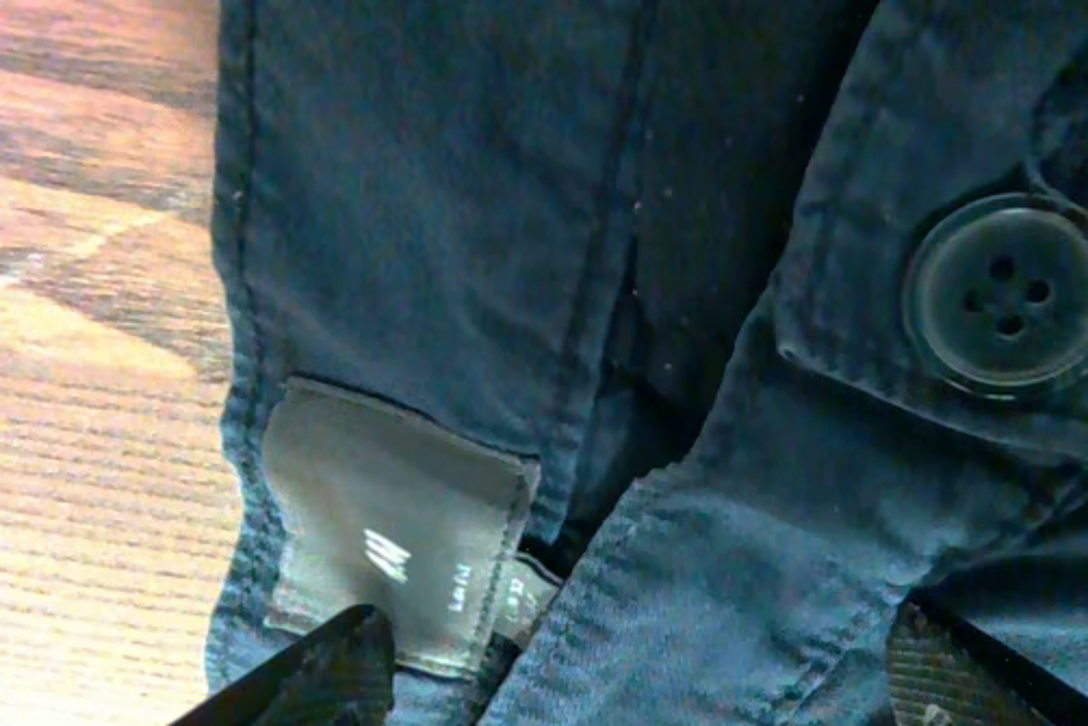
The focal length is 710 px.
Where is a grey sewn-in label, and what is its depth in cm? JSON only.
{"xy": [404, 499], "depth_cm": 8.5}
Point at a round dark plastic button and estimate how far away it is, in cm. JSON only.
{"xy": [1015, 293], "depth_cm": 6.9}
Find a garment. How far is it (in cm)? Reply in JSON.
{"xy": [577, 209], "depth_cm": 7.1}
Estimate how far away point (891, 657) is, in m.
0.097
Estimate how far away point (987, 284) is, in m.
0.069
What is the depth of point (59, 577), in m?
0.104
